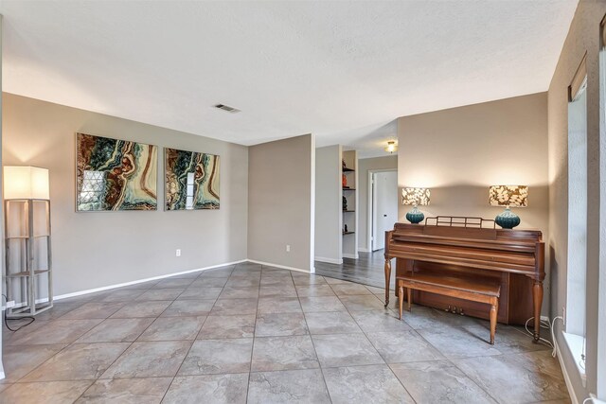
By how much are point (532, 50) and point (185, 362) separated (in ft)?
11.8

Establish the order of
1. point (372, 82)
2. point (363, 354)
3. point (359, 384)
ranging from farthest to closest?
1. point (372, 82)
2. point (363, 354)
3. point (359, 384)

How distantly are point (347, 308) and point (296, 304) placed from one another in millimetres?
598

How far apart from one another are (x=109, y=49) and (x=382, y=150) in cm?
515

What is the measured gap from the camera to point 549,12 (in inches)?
67.7

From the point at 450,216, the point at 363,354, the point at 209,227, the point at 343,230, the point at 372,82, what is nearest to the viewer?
the point at 363,354

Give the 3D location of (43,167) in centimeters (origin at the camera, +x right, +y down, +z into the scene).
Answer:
(-310, -41, 327)

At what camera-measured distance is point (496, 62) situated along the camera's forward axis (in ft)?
7.58

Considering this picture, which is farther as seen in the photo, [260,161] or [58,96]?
[260,161]

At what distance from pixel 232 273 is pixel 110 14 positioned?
380 cm

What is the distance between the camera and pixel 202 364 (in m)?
2.04

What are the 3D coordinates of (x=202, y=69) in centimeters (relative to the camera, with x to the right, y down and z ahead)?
(-90, -118, 245)

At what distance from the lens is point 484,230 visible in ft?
8.73

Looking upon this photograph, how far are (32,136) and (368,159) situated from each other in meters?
5.99

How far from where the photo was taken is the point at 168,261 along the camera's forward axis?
4.46 m

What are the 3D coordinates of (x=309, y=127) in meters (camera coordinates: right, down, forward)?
(0.10, -1.18, 4.31)

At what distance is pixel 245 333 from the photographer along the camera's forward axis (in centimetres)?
254

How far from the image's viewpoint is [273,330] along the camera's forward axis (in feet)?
8.50

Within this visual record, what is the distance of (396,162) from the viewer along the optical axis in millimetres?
6332

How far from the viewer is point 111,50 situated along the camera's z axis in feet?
7.03

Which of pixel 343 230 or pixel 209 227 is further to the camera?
pixel 343 230

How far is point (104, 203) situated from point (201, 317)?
2180 mm
